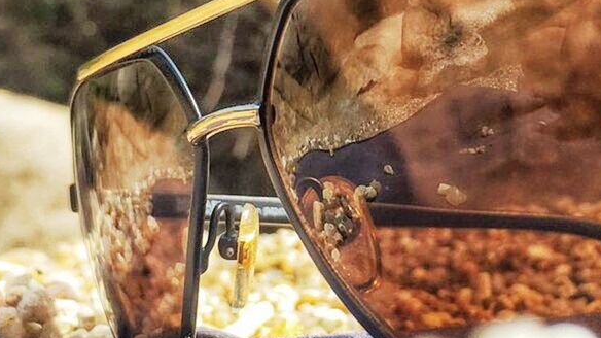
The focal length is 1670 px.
### Which is further into the scene, the nose bridge or the sunglasses?
A) the sunglasses
B) the nose bridge
B) the nose bridge

### If I drew a straight line from the sunglasses seen at (486,124) to the nose bridge seen at (224,122), how long would it be?
A) 5.9 cm
B) 9.1 cm
C) 14.0 cm
D) 21.6 cm
A) 5.9 cm

